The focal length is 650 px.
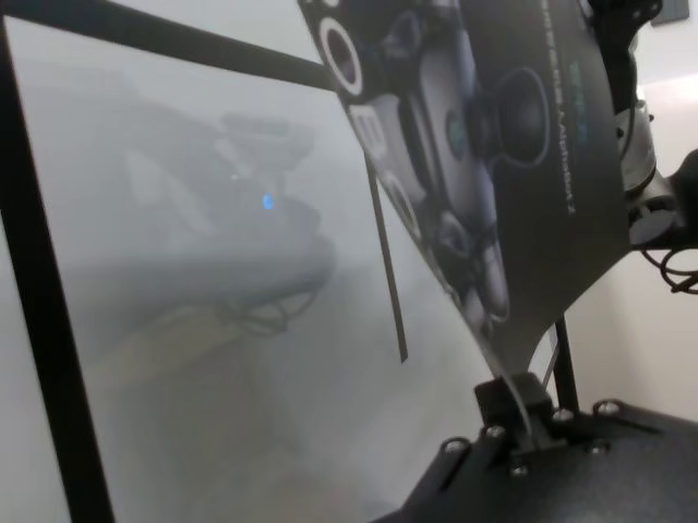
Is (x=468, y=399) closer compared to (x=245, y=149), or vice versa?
(x=245, y=149)

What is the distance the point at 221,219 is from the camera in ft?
0.964

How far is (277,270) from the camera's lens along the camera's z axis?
335mm

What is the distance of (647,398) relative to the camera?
1.584 m

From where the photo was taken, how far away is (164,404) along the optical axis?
0.244 meters

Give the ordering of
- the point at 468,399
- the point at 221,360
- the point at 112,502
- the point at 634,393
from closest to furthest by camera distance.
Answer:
the point at 112,502
the point at 221,360
the point at 468,399
the point at 634,393

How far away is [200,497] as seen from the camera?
0.840ft

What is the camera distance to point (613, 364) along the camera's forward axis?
160.6 centimetres

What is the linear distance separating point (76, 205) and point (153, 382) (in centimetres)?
6.9

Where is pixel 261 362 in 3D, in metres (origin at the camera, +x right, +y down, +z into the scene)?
(-0.045, 0.042, 0.310)

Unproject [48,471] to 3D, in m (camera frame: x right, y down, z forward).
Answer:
(-0.091, 0.058, 0.195)

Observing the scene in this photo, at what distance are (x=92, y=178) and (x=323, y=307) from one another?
0.179 meters

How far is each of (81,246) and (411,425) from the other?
327 mm

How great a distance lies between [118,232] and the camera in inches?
9.16

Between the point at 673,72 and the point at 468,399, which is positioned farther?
the point at 673,72

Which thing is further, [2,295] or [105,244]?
[105,244]

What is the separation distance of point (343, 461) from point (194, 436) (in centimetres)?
13.8

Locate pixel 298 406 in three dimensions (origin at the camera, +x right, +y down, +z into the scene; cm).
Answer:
(-3.0, 6.9, 33.8)

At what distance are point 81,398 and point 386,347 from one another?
0.911ft

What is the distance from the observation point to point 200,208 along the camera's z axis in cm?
27.9

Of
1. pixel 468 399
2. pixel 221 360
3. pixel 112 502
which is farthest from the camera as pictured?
pixel 468 399

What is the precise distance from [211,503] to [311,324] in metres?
0.124

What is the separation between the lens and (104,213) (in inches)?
8.96
